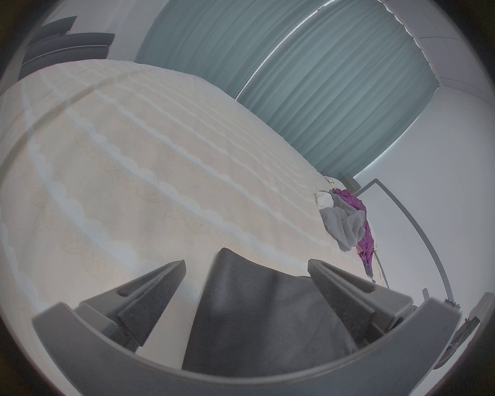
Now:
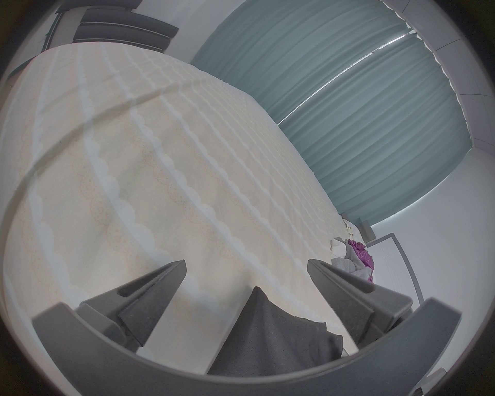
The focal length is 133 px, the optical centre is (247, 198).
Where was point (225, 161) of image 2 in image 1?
[167, 129]
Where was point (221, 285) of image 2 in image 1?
[171, 251]
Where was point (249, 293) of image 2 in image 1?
[213, 256]
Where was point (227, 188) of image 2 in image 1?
[170, 151]
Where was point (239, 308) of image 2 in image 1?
[204, 279]
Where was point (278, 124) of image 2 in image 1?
[235, 98]
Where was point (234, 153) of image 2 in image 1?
[178, 121]
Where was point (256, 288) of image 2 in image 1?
[223, 249]
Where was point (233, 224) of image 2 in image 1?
[180, 183]
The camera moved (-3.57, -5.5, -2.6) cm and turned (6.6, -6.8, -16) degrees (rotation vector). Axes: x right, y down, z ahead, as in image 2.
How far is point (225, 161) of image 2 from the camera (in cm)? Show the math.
In image 1: (167, 129)
Lens distortion: too large to triangulate
Estimated depth ≈ 24.2 cm
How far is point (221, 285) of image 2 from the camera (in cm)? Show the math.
In image 1: (171, 251)
Lens distortion: too large to triangulate
Estimated depth ≈ 12.7 cm
